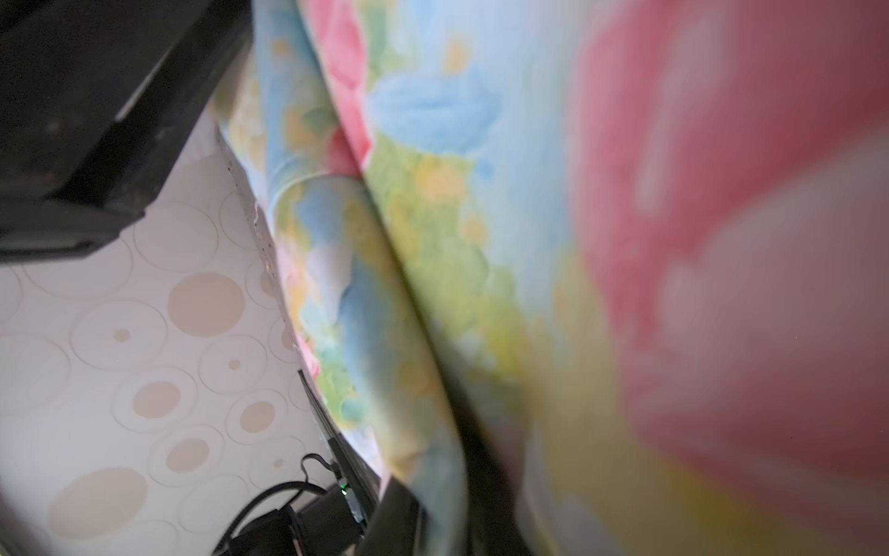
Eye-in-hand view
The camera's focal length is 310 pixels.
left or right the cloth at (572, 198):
right
